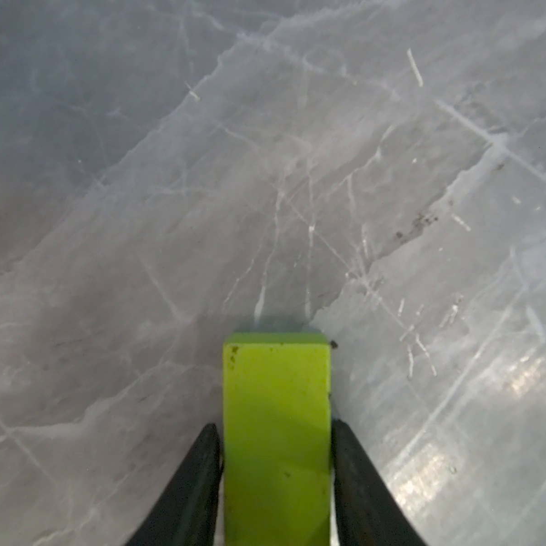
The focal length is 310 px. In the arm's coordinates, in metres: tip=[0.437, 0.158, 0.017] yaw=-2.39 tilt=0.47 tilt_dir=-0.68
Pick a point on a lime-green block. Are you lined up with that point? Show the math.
Lime-green block: at (276, 388)
Where the gripper would land: (278, 441)
Offset right in the image: about 0.000 m
Offset up in the image: about 0.019 m
Image right, in the arm's axes = (cos(yaw), sin(yaw)) = (cos(-2.39), sin(-2.39)) = (-0.731, -0.683)
Image up, in the arm's axes = (-sin(yaw), cos(yaw)) = (0.683, -0.731)
Move = offset right * image right + offset up * image up = 0.000 * (-0.731, -0.683) + 0.019 * (0.683, -0.731) = (0.013, -0.014) m
New position = tip + move = (0.437, 0.158) + (0.013, -0.014) = (0.450, 0.144) m
Distance to move = sqrt(0.013^2 + (-0.014)^2) = 0.019 m
Lined up (within 0.02 m)? 0.019 < 0.02, so yes
